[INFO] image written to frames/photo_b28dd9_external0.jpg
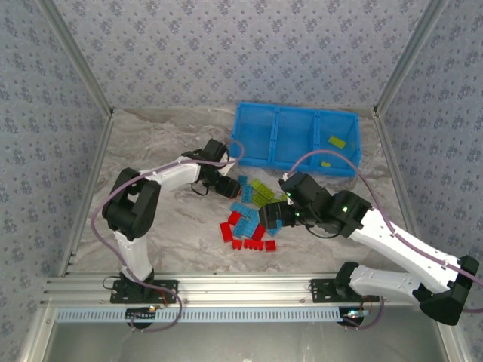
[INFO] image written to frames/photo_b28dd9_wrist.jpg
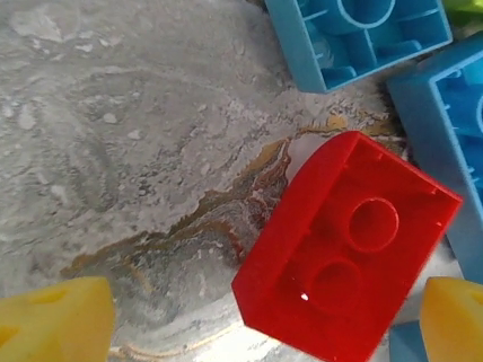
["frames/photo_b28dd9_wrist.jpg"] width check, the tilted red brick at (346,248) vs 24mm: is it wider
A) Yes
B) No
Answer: A
